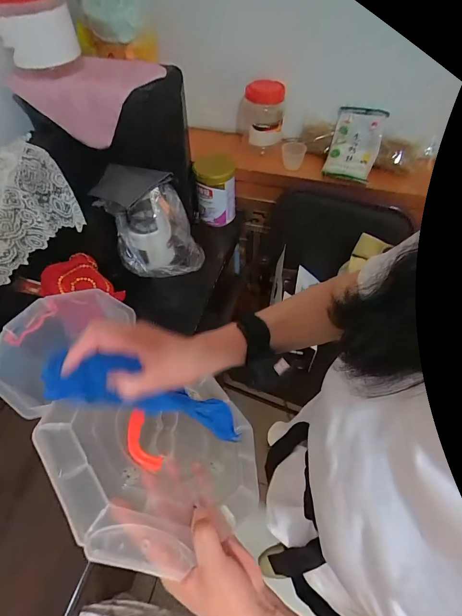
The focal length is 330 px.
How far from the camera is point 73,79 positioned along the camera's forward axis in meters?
0.727

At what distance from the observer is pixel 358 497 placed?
0.889ft

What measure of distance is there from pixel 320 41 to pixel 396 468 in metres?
1.183

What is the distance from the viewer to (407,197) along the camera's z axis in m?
1.026

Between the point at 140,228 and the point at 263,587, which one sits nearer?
the point at 263,587

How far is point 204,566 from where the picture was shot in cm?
27.8

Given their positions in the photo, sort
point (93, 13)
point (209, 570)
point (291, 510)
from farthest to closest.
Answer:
1. point (93, 13)
2. point (291, 510)
3. point (209, 570)

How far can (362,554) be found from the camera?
24.9cm

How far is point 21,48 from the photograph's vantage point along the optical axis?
79.2 cm

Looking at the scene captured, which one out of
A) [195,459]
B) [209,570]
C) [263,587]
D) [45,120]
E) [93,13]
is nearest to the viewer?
[209,570]

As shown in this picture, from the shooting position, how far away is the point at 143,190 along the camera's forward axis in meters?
0.855

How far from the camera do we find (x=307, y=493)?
0.408m

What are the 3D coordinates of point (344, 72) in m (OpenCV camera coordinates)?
(0.363, -0.752, 1.040)

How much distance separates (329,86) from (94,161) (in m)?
0.804

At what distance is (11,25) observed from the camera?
73.1 centimetres

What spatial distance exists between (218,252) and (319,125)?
57.8 centimetres

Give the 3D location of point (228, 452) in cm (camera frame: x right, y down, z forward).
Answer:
(-0.3, 18.2, 41.1)

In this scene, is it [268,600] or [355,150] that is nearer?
[268,600]

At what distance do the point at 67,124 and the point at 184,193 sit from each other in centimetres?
37.5

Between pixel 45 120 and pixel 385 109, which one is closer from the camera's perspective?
pixel 45 120

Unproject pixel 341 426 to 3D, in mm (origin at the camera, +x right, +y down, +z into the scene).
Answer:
(106, 114, 312)

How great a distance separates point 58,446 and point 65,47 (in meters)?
0.973

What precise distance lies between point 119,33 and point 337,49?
2.203ft
